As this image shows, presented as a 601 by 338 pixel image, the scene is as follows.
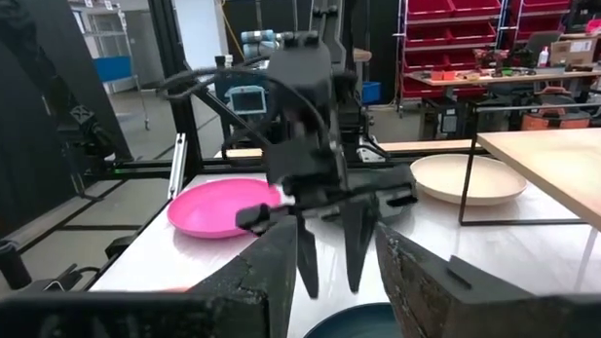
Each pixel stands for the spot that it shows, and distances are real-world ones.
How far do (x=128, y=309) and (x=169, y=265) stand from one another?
1.416 ft

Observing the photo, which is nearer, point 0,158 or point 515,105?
point 0,158

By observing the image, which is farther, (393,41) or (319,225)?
(393,41)

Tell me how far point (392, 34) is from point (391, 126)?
3.446 feet

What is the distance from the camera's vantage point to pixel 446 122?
2.443 metres

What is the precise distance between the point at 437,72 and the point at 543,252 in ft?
8.979

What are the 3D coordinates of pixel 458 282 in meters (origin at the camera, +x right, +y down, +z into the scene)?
(0.031, 0.022, 0.061)

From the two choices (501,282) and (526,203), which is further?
(526,203)

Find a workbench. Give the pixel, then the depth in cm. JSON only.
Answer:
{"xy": [493, 80], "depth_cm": 244.1}

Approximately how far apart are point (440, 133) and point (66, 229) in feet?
8.985

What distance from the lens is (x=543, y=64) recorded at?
2630mm

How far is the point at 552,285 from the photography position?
1.141ft

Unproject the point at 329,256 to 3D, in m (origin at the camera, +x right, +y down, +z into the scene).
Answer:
(0.039, 0.117, 0.420)

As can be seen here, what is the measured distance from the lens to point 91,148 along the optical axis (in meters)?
0.694

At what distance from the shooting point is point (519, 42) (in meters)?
3.267

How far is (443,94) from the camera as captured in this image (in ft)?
8.938

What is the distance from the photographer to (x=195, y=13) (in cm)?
342.9

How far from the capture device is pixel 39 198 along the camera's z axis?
2.151 m
